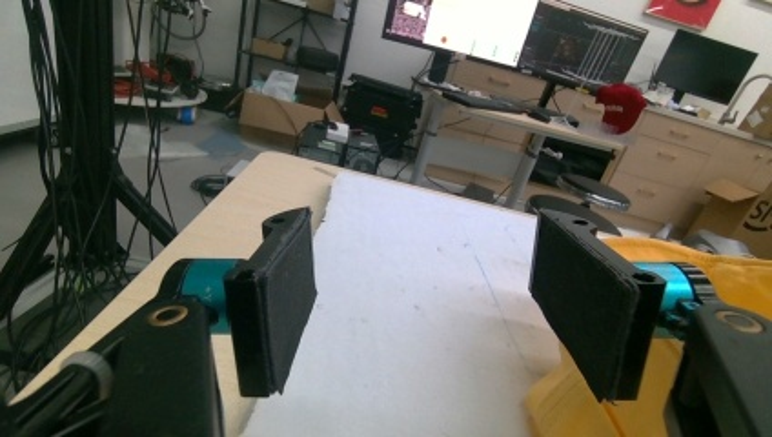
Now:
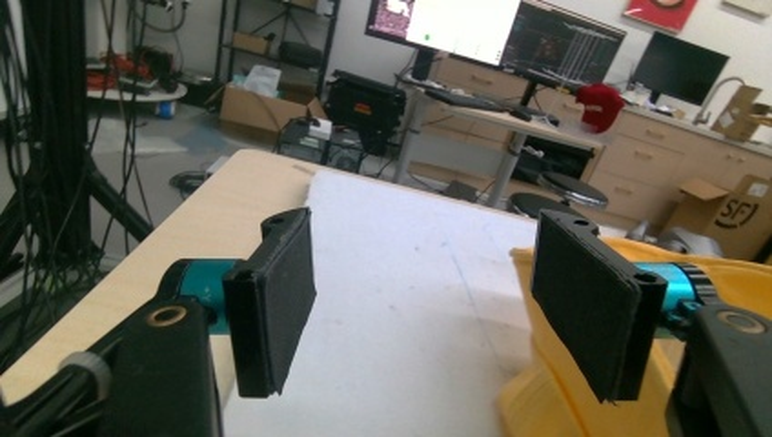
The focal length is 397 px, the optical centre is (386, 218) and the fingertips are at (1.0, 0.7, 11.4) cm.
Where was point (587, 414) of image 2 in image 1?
[620, 414]
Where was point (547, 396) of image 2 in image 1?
[579, 396]
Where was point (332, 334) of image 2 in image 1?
[358, 332]
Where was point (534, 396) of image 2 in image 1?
[565, 396]
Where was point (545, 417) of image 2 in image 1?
[577, 418]
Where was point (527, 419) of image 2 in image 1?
[557, 419]
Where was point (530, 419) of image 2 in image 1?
[561, 419]
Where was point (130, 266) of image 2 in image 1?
[158, 267]
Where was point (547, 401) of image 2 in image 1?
[579, 401]
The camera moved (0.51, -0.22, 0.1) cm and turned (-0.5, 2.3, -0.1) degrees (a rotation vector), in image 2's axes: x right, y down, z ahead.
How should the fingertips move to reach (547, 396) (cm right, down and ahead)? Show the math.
Match in image 1: (579, 396)
Lens distortion: small
Corrected for the turn = (579, 396) rotated by (0.5, -2.3, 0.1) degrees = (559, 389)
Parallax in x = 559 − 547 = 12 px
Pixels from centre = 559 − 386 = 173 px
Depth = (focal length × move right − pixels from centre × move ahead) ÷ parallax = (397 × 0.51 − 173 × 0.1) ÷ 12 = (202.47 − 17.3) ÷ 12 = 185.17 ÷ 12 = 15.4 cm
Right of the camera = (x − centre x) × depth ÷ focal length = (547 − 386) × 15.4 ÷ 397 = 6.2 cm
Down from the camera = (y − centre y) × depth ÷ focal length = (396 − 218) × 15.4 ÷ 397 = 6.9 cm
From the fingertips = (right, down, depth) − fingertips = (6.2, 6.9, 15.4) − (1.0, 0.7, 11.4) = (5.2, 6.2, 4.0) cm
If I closed now, would that point be between the fingertips? no
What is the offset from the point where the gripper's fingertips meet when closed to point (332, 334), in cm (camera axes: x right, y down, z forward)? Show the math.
Match in image 1: (358, 332)
Lens distortion: small
Corrected for the turn = (358, 332) rotated by (0.5, -2.3, 0.1) degrees = (342, 329)
Parallax in x = 342 − 332 = 10 px
Pixels from centre = 342 − 386 = -44 px
Depth = (focal length × move right − pixels from centre × move ahead) ÷ parallax = (397 × 0.51 − (-44) × 0.1) ÷ 10 = (202.47 − (-4.4)) ÷ 10 = 206.87 ÷ 10 = 20.7 cm
Right of the camera = (x − centre x) × depth ÷ focal length = (332 − 386) × 20.7 ÷ 397 = -2.8 cm
Down from the camera = (y − centre y) × depth ÷ focal length = (334 − 218) × 20.7 ÷ 397 = 6.0 cm
From the fingertips = (right, down, depth) − fingertips = (-2.8, 6.0, 20.7) − (1.0, 0.7, 11.4) = (-3.8, 5.3, 9.3) cm
If I closed now, would that point be between the fingertips? no
